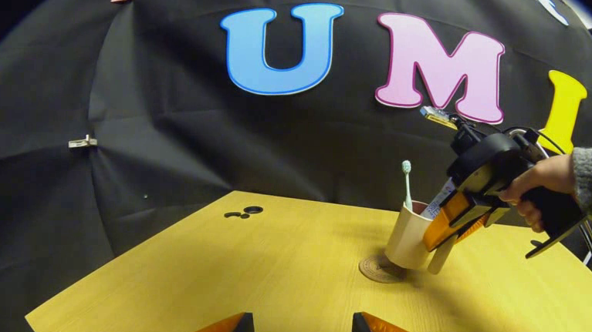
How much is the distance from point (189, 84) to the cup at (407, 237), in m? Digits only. 0.723
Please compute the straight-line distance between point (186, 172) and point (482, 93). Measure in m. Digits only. 0.915
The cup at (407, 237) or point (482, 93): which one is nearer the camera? cup at (407, 237)
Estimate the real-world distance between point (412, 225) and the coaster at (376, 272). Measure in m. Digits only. 0.127
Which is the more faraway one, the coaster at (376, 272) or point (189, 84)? point (189, 84)
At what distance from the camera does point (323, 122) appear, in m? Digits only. 0.643
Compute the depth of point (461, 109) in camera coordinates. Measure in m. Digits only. 0.526
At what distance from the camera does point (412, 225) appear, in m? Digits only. 0.339
